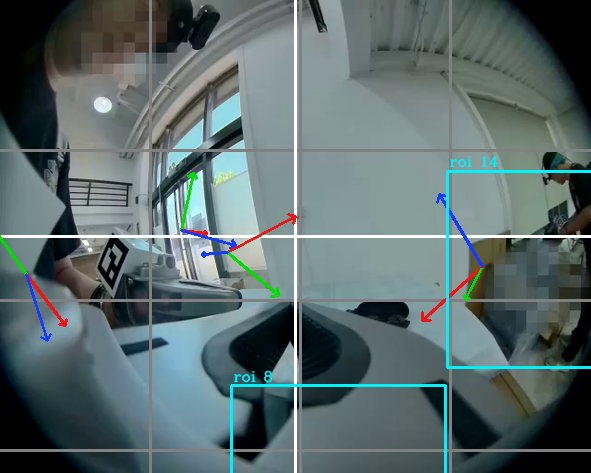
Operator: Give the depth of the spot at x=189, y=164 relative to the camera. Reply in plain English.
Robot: I'd estimate 182.2 centimeters.
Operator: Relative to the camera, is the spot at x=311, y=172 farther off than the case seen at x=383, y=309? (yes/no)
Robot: Yes.
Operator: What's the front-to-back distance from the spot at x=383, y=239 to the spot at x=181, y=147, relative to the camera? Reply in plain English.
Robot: by 124.0 centimeters
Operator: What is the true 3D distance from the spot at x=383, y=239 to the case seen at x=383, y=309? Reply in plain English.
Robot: Around 61.5 centimeters.
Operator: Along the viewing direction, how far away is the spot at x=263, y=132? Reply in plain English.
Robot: Maybe 111.5 centimeters.
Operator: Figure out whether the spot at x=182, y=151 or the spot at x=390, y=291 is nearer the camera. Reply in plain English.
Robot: The nearer one is the spot at x=390, y=291.
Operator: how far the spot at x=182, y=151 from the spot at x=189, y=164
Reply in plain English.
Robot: Approximately 70.3 centimeters.
